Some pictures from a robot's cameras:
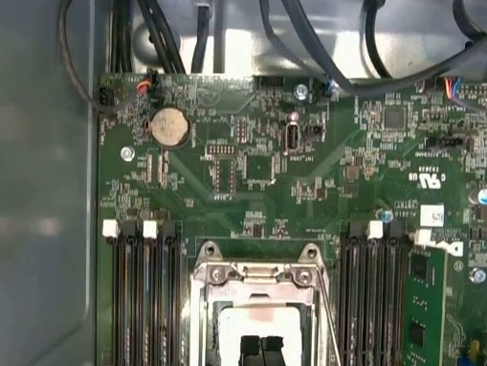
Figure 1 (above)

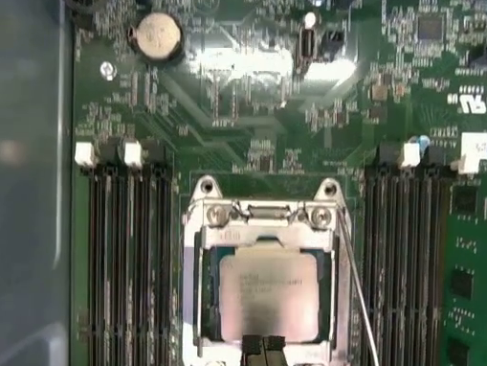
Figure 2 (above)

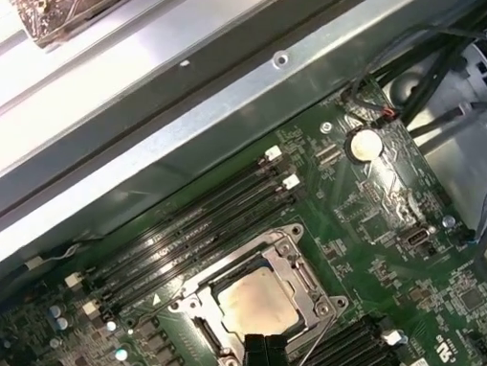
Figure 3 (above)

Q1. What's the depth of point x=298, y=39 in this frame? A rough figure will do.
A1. Around 0.10 m.

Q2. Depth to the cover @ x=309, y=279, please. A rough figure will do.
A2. Around 0.24 m.

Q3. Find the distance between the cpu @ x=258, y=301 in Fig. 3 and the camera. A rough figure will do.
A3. Around 0.24 m.

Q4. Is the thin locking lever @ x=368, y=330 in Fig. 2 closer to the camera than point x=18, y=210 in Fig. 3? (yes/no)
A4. No.

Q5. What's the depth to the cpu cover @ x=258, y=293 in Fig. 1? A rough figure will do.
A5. Around 0.20 m.

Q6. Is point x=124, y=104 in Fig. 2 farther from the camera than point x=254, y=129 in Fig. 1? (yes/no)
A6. No.

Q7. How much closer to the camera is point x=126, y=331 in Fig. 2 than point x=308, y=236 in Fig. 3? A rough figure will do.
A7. 0.08 m.

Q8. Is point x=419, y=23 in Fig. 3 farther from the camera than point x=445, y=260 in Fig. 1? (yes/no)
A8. Yes.

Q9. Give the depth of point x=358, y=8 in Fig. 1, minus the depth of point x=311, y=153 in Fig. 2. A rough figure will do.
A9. 0.05 m.

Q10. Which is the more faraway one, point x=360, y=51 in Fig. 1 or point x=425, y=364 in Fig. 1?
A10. Point x=360, y=51 in Fig. 1.

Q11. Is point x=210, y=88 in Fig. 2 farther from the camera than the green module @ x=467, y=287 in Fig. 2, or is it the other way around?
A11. Point x=210, y=88 in Fig. 2.

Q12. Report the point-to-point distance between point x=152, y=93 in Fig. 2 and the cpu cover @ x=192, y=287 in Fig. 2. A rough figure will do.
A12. Around 0.09 m.

